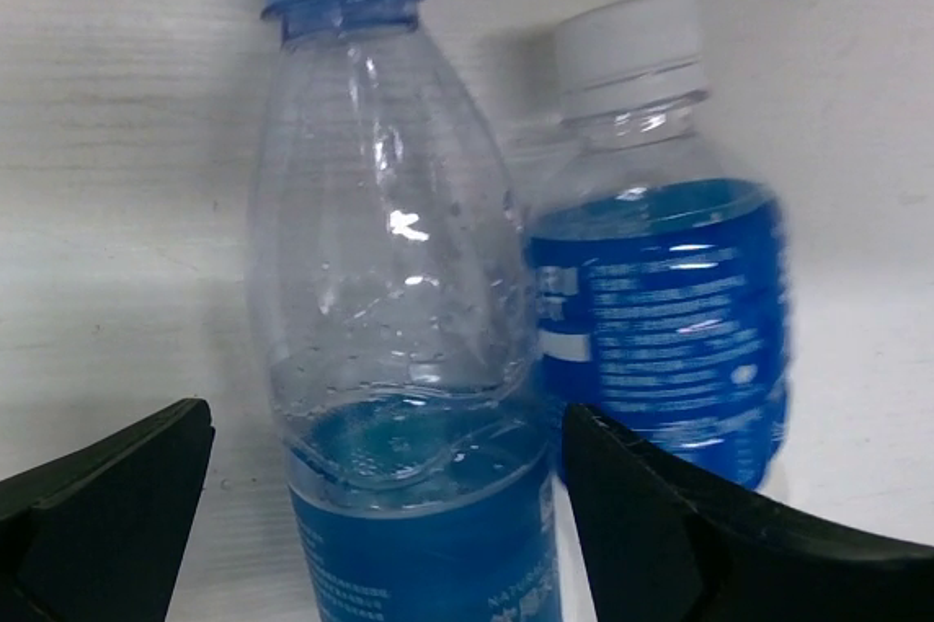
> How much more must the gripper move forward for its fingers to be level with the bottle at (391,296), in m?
~0.013 m
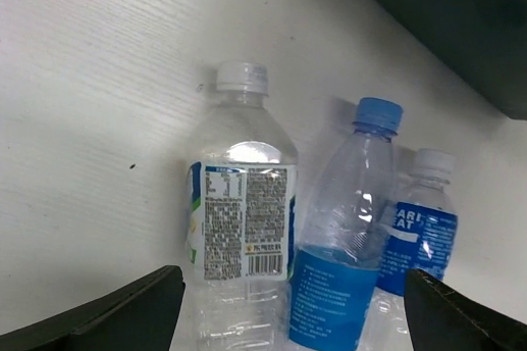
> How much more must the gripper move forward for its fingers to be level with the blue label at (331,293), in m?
~0.060 m
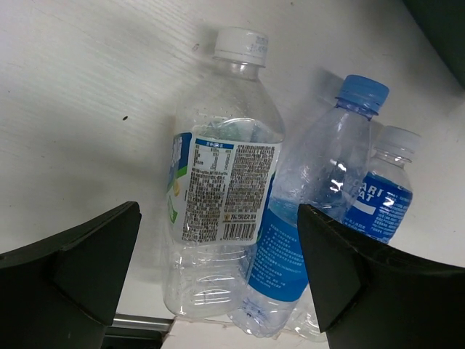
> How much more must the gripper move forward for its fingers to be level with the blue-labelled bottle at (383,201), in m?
~0.049 m
